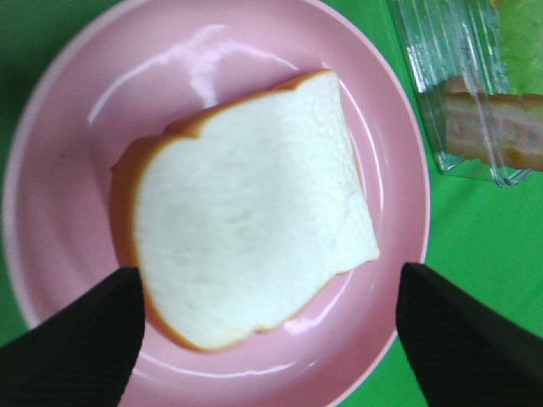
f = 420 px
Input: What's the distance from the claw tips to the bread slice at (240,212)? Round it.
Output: 8 cm
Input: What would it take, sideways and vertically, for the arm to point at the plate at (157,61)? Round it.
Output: 5 cm left; 6 cm up
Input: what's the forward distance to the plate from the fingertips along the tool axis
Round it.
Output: 9 cm
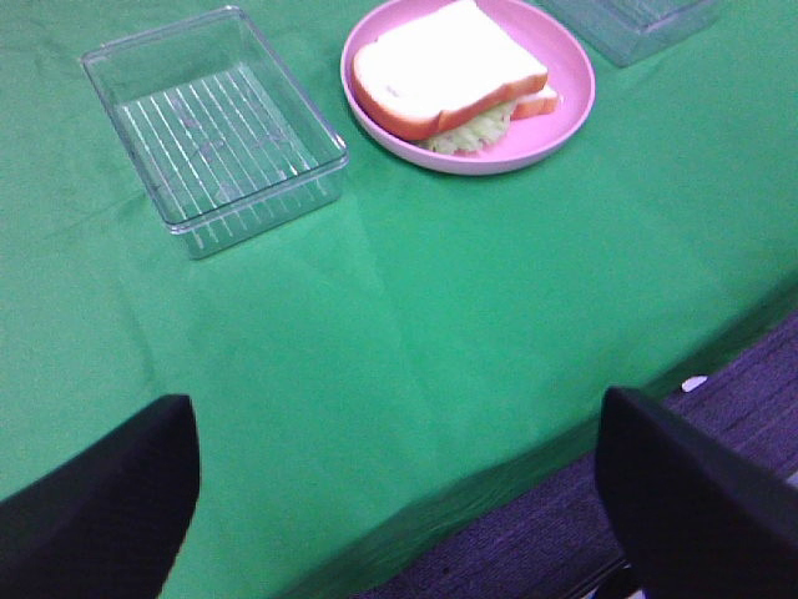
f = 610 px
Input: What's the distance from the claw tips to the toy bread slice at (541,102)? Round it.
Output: 44 cm
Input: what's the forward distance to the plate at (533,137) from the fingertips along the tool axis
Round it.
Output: 41 cm
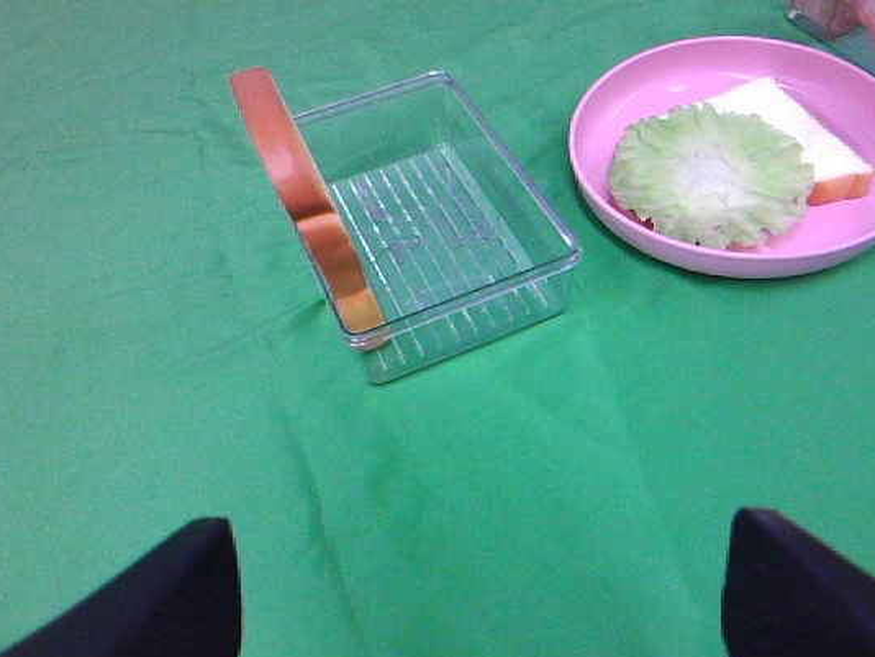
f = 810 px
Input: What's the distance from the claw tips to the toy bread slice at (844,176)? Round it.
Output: 44 cm
